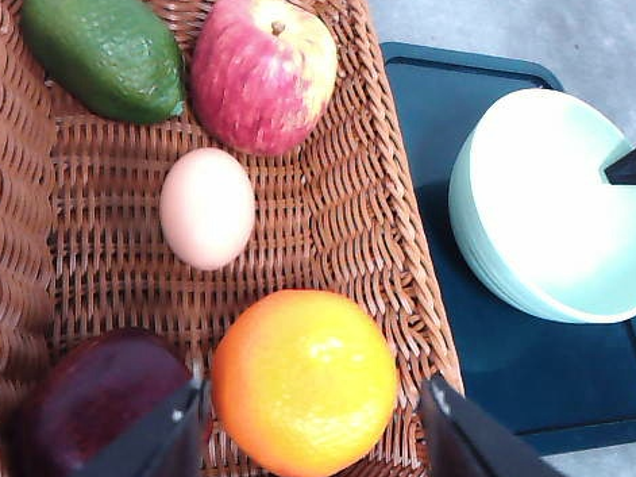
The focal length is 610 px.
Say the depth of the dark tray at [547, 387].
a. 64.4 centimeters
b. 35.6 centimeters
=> b. 35.6 centimeters
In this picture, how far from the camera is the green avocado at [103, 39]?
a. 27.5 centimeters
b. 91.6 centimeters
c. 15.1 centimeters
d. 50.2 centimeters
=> a. 27.5 centimeters
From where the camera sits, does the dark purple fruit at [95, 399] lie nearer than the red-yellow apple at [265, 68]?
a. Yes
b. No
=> a. Yes
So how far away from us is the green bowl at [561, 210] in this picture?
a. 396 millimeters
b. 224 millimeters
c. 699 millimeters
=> a. 396 millimeters
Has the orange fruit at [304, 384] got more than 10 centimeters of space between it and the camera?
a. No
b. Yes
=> b. Yes
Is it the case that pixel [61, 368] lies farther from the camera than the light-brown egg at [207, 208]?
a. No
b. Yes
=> a. No
